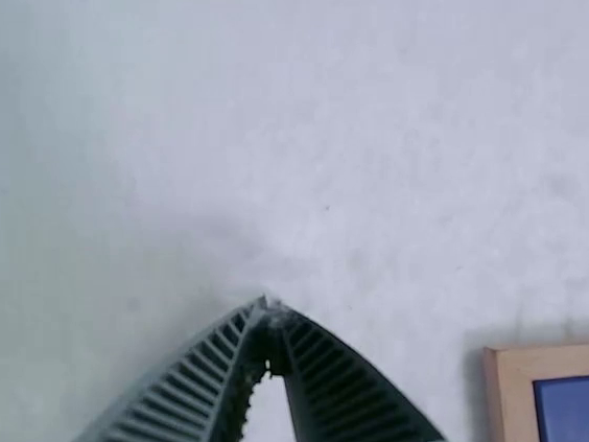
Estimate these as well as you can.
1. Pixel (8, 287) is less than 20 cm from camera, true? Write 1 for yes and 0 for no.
1
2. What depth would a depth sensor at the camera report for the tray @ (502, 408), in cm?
13.3 cm
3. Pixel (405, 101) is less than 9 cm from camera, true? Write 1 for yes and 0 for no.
0
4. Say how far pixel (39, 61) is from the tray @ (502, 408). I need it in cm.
16.7 cm
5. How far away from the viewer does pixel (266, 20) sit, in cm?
14.6 cm
